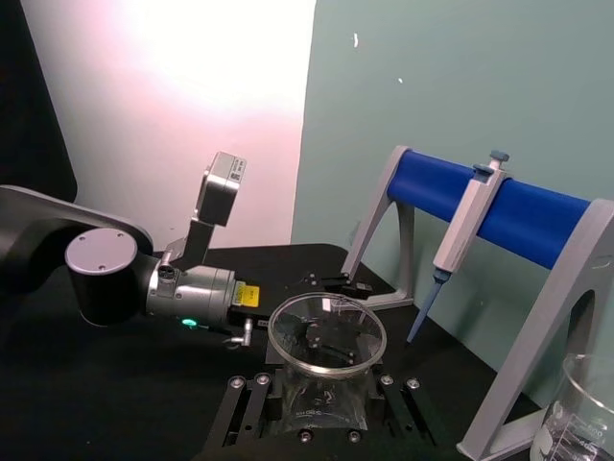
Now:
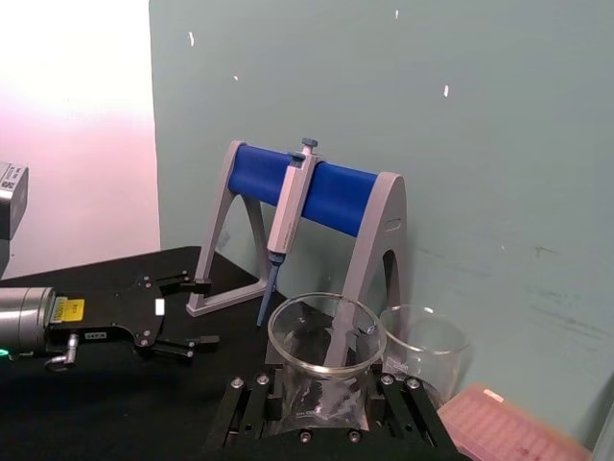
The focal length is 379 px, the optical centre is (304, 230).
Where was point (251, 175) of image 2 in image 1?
[417, 183]
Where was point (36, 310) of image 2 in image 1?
[224, 291]
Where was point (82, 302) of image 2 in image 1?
[257, 289]
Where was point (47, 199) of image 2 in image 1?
hidden
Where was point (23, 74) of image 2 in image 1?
[203, 72]
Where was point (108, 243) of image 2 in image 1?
[247, 229]
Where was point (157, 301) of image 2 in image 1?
[324, 301]
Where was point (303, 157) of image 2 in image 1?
[491, 172]
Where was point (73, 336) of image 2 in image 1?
[248, 321]
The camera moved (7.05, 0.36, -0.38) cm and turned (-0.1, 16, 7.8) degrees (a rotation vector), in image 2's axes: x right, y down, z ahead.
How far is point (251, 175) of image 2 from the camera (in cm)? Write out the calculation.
In image 1: (417, 183)
Lens distortion: small
With the camera's turn undone = (417, 183) rotated by (0.1, -16, -7.8) degrees = (301, 177)
Parallax in x = 301 - 251 = 50 px
Pixels from centre = 301 - 304 = -3 px
Depth = (focal length * move right - pixels from centre * move ahead) / parallax = (379 * 7.05 - (-3) * (-0.38)) / 50 = (2671.95 - 1.14) / 50 = 2670.81 / 50 = 53.4 cm
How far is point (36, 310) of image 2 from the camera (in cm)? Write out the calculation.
In image 1: (224, 291)
Lens distortion: small
With the camera's turn undone = (224, 291) rotated by (0.1, -16, -7.8) degrees = (114, 316)
Parallax in x = 114 - 36 = 78 px
Pixels from centre = 114 - 304 = -190 px
Depth = (focal length * move right - pixels from centre * move ahead) / parallax = (379 * 7.05 - (-190) * (-0.38)) / 78 = (2671.95 - 72.2) / 78 = 2599.75 / 78 = 33.3 cm
